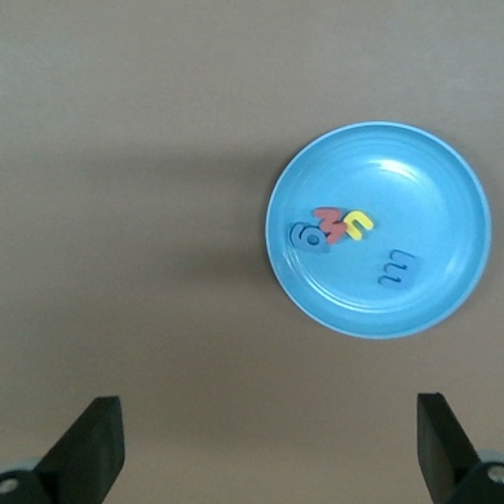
(1) Let's figure out how wide the blue plate is. Roughly is fine.
Solution: 20 centimeters
